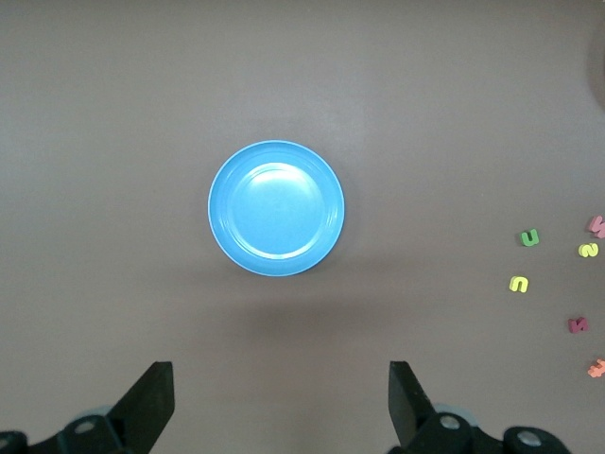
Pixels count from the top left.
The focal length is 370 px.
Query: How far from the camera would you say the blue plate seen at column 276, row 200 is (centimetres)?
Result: 54.7 centimetres
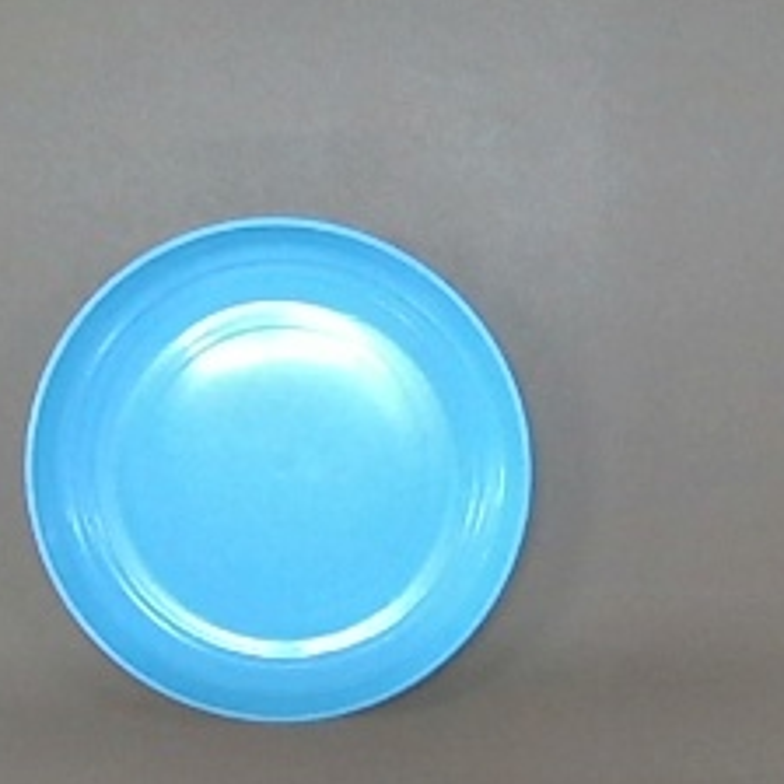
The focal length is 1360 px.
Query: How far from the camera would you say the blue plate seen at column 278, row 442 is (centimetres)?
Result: 54.7 centimetres
